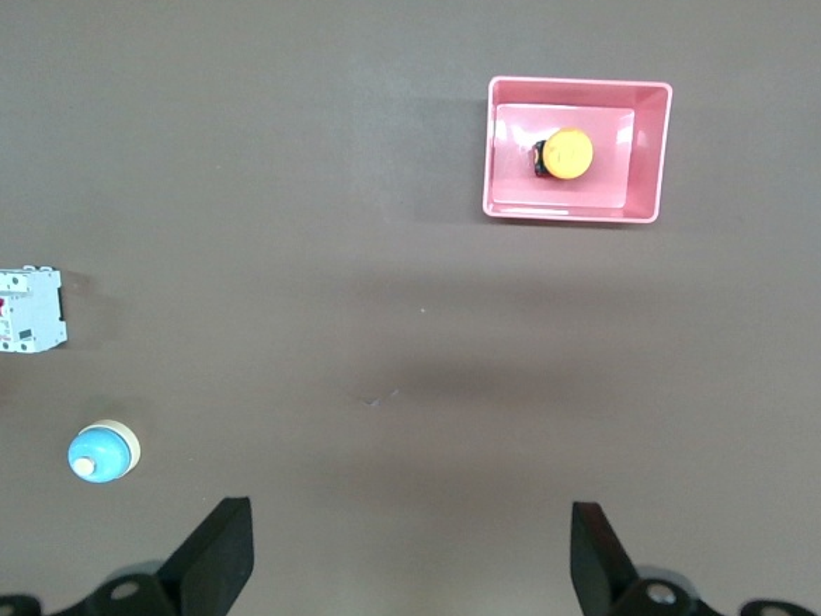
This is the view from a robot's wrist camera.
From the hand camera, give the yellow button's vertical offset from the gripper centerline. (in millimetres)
Nudge it 159 mm up.

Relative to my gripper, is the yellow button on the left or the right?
Right, that's it.

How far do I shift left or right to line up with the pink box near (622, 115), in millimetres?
Should be 169 mm to the right.

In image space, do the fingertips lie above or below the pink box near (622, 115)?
In the shot, the fingertips are below the pink box near (622, 115).

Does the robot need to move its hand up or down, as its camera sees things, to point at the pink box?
It has to go up to point at the pink box.

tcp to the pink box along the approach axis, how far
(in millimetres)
Something like 353 mm.

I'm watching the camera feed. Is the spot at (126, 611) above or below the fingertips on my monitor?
The spot at (126, 611) appears below the fingertips in the picture.

